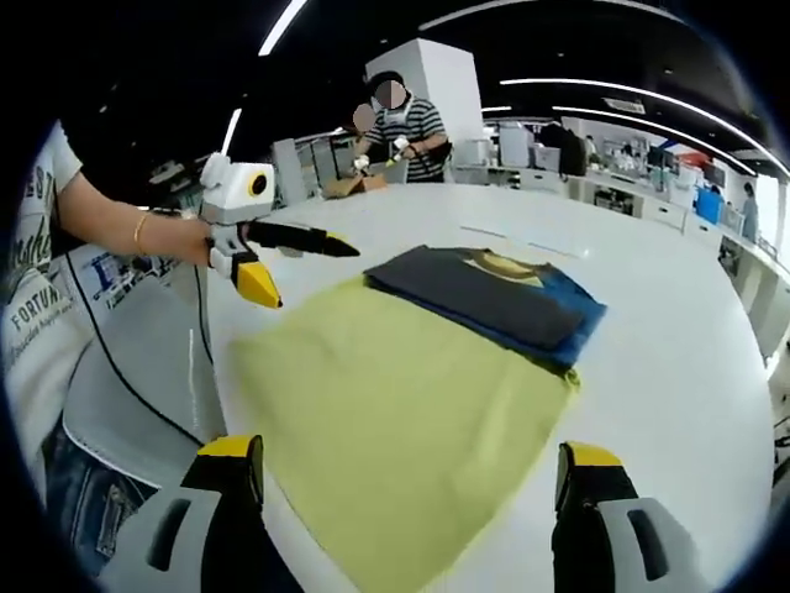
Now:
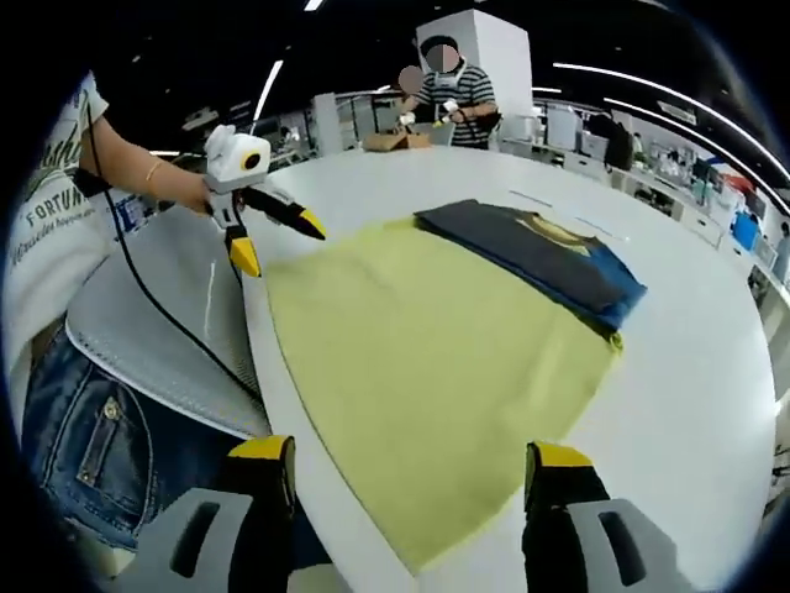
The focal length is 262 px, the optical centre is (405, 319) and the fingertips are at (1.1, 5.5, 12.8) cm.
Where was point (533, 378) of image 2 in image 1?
[484, 433]
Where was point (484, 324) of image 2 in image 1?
[431, 385]
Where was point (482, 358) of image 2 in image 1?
[430, 422]
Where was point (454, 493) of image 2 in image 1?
[415, 550]
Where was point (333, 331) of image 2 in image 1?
[294, 410]
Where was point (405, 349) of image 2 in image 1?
[358, 420]
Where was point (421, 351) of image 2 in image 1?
[373, 421]
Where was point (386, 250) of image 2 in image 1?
[338, 316]
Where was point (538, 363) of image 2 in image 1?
[488, 417]
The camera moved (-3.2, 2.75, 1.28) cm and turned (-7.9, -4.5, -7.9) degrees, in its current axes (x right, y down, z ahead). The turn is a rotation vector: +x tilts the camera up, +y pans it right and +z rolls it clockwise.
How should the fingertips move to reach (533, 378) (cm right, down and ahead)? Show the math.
Match in image 1: (484, 433)
Lens distortion: too large to triangulate
Depth ≈ 17.0 cm
Right of the camera ≈ 9.2 cm
Down from the camera ≈ 4.3 cm
Offset = (right, down, depth) - fingertips = (9.2, 4.3, 17.0) - (1.1, 5.5, 12.8) = (8.1, -1.2, 4.2) cm
Between the fingers? no
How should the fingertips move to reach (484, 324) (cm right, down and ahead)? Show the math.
Match in image 1: (431, 385)
Lens distortion: small
Without the rotation = (431, 385) rotated by (7.9, 4.5, 7.9) degrees = (444, 352)
Shift in x = 444 - 484 = -40 px
Pixels from centre = 444 - 405 = 39 px
Depth = (focal length × move right - pixels from centre × move ahead) / shift = (262 × (-3.2) - 39 × 1.28) / (-40) = (-838.4 - 49.92) / (-40) = -888.32 / (-40) = 22.2 cm
Right of the camera ≈ 6.9 cm
Down from the camera ≈ 0.4 cm
Offset = (right, down, depth) - fingertips = (6.9, 0.4, 22.2) - (1.1, 5.5, 12.8) = (5.8, -5.1, 9.4) cm
Between the fingers? no
